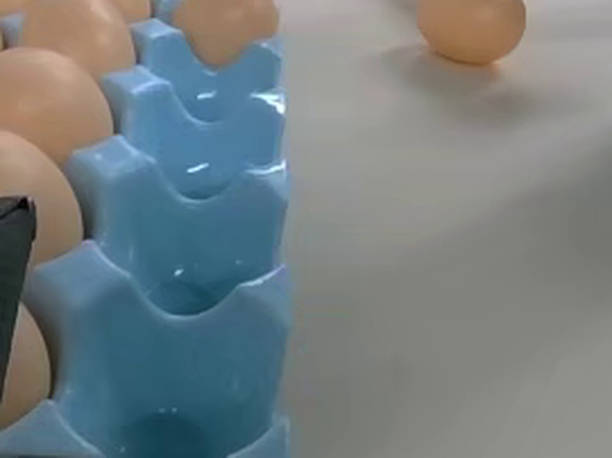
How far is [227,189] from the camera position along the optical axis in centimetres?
23.7

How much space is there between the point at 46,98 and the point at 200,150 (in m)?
0.049

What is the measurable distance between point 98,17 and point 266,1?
0.070 meters

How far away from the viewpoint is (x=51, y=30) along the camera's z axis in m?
0.292

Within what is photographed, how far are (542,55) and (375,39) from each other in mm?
78

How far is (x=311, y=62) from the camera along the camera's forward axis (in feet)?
1.283

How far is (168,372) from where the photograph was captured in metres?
0.196

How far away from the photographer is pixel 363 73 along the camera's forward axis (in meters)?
0.386

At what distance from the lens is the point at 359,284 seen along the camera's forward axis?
0.264 meters

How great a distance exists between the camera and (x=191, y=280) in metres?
0.231

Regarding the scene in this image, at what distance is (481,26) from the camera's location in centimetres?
37.9

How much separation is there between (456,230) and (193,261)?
0.098 m

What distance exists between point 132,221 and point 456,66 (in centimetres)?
21.5

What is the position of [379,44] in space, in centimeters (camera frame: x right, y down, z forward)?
(3.4, -8.6, 41.2)

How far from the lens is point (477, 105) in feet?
1.209

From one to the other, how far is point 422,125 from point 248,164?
10.6 centimetres

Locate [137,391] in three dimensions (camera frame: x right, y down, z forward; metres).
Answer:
(-0.036, 0.035, 0.193)

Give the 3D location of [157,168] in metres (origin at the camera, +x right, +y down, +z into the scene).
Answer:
(-0.040, -0.016, 0.236)
